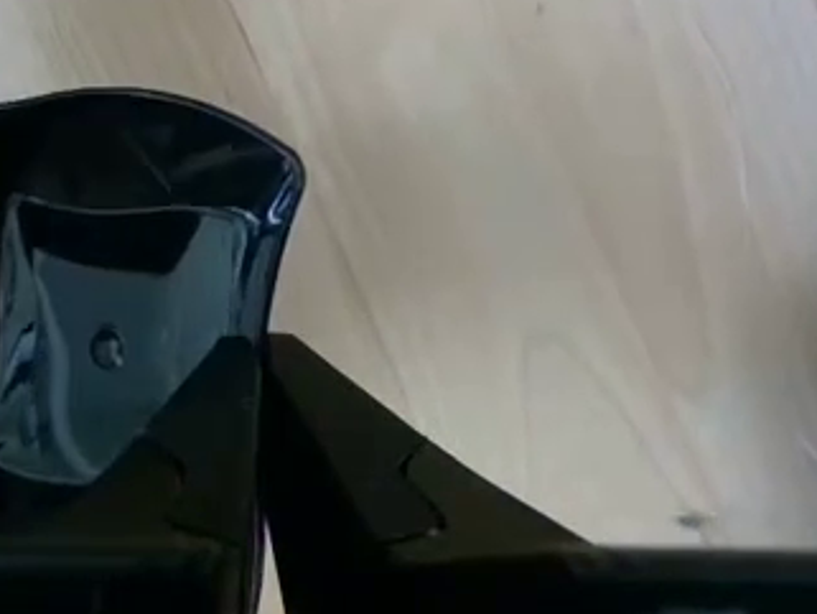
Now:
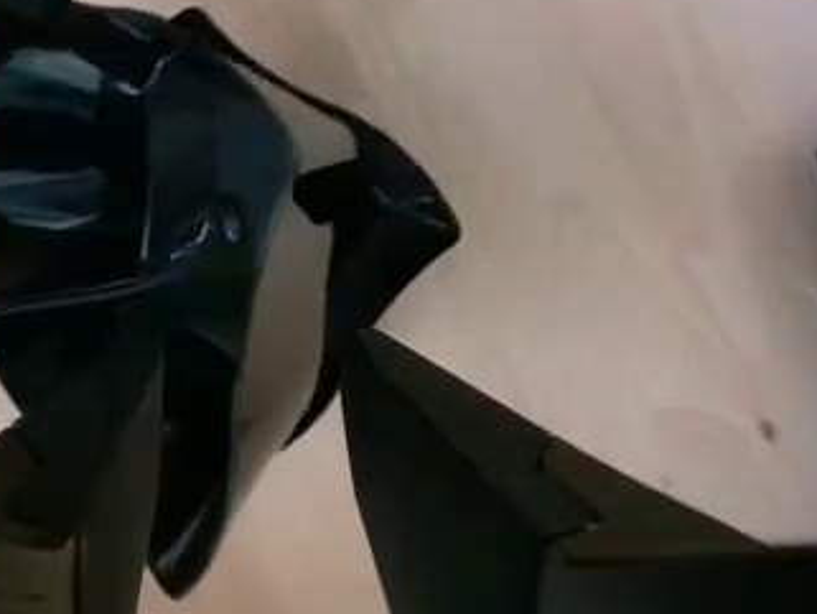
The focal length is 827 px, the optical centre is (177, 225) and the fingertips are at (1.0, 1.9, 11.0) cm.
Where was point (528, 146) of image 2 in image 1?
[497, 260]
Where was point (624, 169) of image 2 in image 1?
[612, 300]
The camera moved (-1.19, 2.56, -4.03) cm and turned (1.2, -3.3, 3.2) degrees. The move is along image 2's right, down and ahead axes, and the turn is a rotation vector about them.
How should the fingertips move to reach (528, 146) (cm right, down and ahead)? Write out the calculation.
In image 1: (497, 260)
Lens distortion: small
With the camera's turn undone = (497, 260) rotated by (-1.2, 3.3, -3.2) degrees = (555, 259)
Disparity in y = 259 − 146 = 113 px
Pixels from centre = 259 − 225 = 34 px
Depth = (focal length × move down − pixels from centre × move ahead) ÷ disparity = (827 × 2.56 − 34 × (-4.03)) ÷ 113 = (2117.12 − (-137.02)) ÷ 113 = 2254.14 ÷ 113 = 19.9 cm
Right of the camera = (x − centre x) × depth ÷ focal length = (528 − 177) × 19.9 ÷ 827 = 8.4 cm
Down from the camera = (y − centre y) × depth ÷ focal length = (146 − 225) × 19.9 ÷ 827 = -1.9 cm
Offset = (right, down, depth) − fingertips = (8.4, -1.9, 19.9) − (1.0, 1.9, 11.0) = (7.4, -3.8, 8.9) cm
Between the fingers? no
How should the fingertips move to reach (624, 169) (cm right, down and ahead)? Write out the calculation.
In image 1: (612, 300)
Lens distortion: small
With the camera's turn undone = (612, 300) rotated by (-1.2, 3.3, -3.2) degrees = (680, 294)
Disparity in y = 294 − 169 = 125 px
Pixels from centre = 294 − 225 = 69 px
Depth = (focal length × move down − pixels from centre × move ahead) ÷ disparity = (827 × 2.56 − 69 × (-4.03)) ÷ 125 = (2117.12 − (-278.07)) ÷ 125 = 2395.19 ÷ 125 = 19.2 cm
Right of the camera = (x − centre x) × depth ÷ focal length = (624 − 177) × 19.2 ÷ 827 = 10.4 cm
Down from the camera = (y − centre y) × depth ÷ focal length = (169 − 225) × 19.2 ÷ 827 = -1.3 cm
Offset = (right, down, depth) − fingertips = (10.4, -1.3, 19.2) − (1.0, 1.9, 11.0) = (9.4, -3.2, 8.2) cm
Between the fingers? no
